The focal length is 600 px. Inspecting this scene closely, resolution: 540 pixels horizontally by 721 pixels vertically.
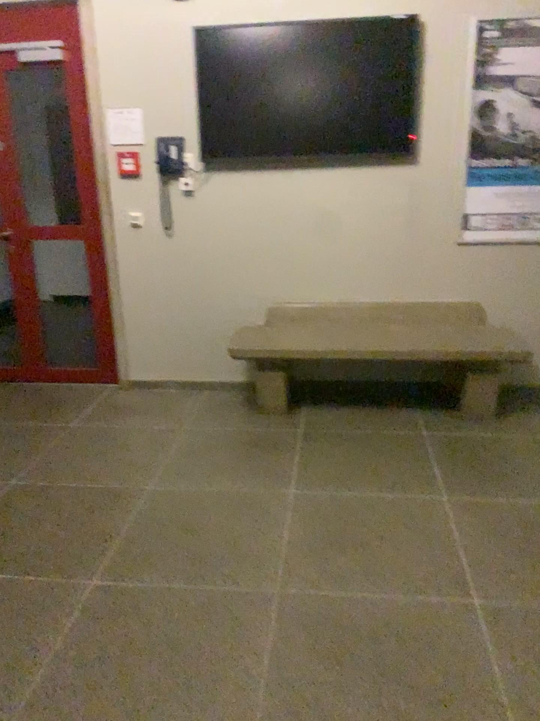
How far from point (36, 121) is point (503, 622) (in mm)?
3728

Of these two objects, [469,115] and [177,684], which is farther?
[469,115]

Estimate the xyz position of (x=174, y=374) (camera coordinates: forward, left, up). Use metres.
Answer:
(4.12, 0.65, -0.15)

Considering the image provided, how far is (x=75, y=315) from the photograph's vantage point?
4.22m

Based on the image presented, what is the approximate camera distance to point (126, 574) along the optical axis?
2242mm

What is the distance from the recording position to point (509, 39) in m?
3.29

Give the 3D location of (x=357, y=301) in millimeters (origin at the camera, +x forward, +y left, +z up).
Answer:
(3807, -564, 326)

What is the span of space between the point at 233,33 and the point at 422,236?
5.25ft

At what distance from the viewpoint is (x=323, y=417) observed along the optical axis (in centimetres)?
359

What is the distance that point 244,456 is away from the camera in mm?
3117

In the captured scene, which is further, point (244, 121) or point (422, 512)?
point (244, 121)

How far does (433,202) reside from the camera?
3578mm

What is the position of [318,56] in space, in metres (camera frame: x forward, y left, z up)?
(3.36, -0.28, 1.66)

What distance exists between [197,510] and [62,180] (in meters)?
2.46

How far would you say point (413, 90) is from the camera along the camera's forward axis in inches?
133

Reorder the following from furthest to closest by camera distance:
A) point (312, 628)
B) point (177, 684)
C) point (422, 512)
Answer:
point (422, 512) → point (312, 628) → point (177, 684)

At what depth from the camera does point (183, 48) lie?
3467 mm

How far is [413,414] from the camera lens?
3578 mm

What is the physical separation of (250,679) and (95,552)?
900mm

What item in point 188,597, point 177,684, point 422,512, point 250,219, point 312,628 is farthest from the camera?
point 250,219

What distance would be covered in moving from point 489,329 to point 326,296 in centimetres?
101

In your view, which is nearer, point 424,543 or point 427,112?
point 424,543

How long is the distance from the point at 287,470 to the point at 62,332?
2.15 metres
